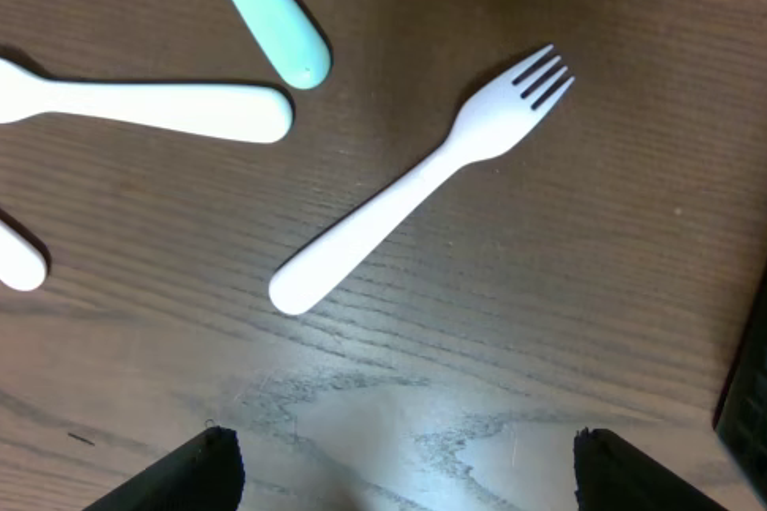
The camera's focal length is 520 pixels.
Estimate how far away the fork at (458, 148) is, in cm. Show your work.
Real span ≈ 15.9 cm
Endpoints: (274, 302), (560, 64)
Apparent span = sqrt((560 - 274)^2 + (302 - 64)^2) = 372 px
Depth = focal length * real span / apparent span = 520 * 15.9 / 372 = 22.2 cm
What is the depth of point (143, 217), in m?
0.229
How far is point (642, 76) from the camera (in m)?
0.208
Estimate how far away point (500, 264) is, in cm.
22.9
